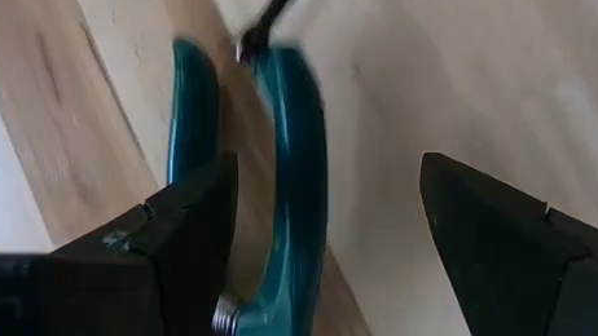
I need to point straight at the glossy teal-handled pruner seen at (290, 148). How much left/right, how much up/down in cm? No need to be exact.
Left: 1 cm and up: 1 cm
